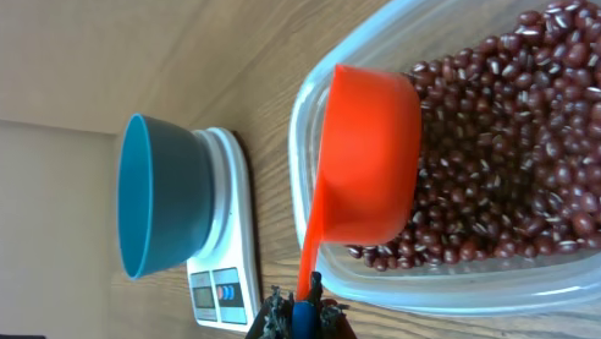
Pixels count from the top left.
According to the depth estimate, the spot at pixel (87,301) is 1.054m from the camera.
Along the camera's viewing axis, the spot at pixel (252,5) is 0.439m out.
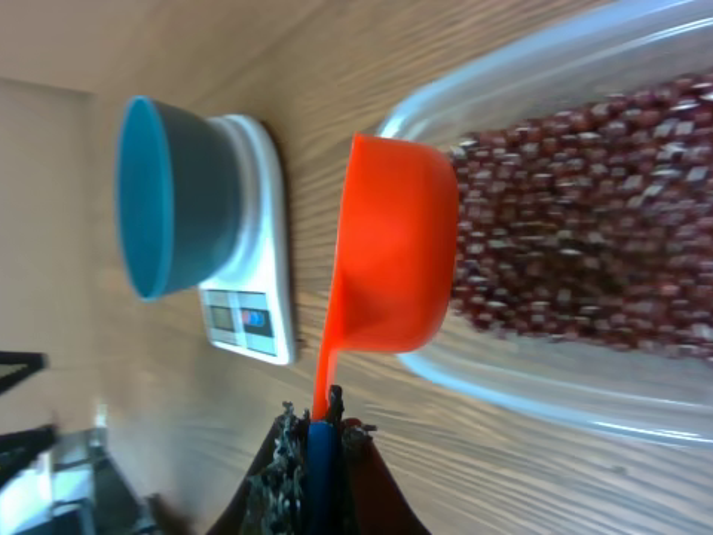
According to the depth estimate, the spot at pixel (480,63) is 0.166m from the camera.
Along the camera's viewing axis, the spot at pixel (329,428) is 0.083m out.
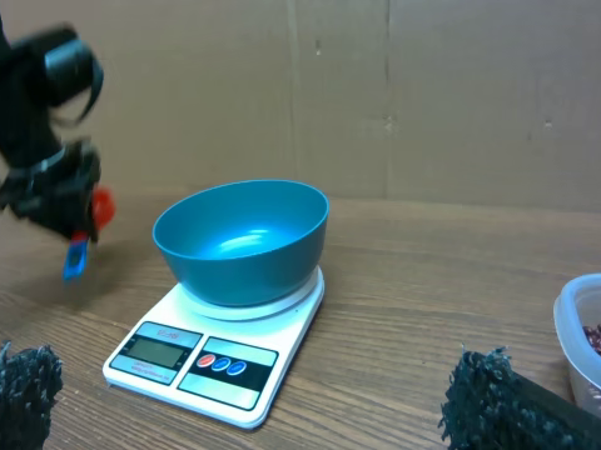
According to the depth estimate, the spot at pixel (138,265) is 0.518m from the camera.
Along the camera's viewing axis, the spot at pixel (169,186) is 0.800m out.
